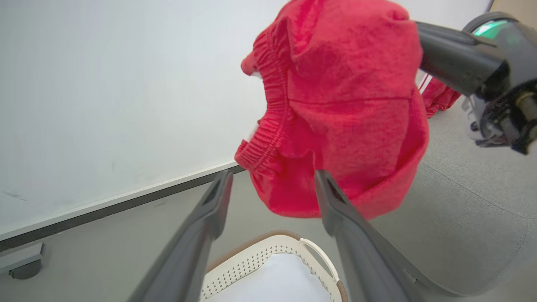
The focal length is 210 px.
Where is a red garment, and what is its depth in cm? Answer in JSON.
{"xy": [334, 57], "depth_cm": 10.4}
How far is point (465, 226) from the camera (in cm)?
36.6
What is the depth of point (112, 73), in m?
0.507
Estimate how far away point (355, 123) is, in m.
0.108
